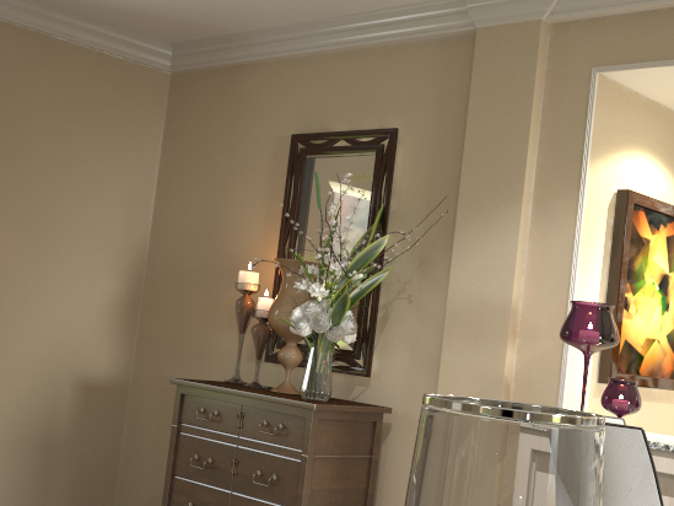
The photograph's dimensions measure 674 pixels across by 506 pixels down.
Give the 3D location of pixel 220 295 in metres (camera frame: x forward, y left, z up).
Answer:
(4.96, 0.53, -0.19)

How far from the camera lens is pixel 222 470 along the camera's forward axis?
4145 mm

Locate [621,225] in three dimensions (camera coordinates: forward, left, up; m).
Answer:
(3.86, -1.01, 0.10)

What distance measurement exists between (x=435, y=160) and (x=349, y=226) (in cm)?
44

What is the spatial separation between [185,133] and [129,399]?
133 cm

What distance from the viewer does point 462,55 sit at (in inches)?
165

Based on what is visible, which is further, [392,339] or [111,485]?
[111,485]

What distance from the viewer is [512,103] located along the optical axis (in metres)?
3.93

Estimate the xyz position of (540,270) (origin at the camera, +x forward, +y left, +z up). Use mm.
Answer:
(3818, -714, -63)

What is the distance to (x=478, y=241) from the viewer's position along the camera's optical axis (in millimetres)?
3946

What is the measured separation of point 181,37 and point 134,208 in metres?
0.86

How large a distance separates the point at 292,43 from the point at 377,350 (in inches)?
57.2

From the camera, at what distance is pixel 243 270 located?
4879mm

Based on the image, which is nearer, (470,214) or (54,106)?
(470,214)

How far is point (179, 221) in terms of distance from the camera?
17.2 ft

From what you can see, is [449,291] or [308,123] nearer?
[449,291]

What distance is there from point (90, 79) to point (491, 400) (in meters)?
3.96

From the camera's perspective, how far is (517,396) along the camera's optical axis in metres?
3.81

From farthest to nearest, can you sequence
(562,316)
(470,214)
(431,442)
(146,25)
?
(146,25)
(470,214)
(562,316)
(431,442)

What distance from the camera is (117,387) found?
528 centimetres

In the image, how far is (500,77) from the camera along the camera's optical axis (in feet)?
13.1

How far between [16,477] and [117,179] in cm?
146

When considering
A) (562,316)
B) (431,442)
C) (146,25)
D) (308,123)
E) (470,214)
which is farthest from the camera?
(146,25)
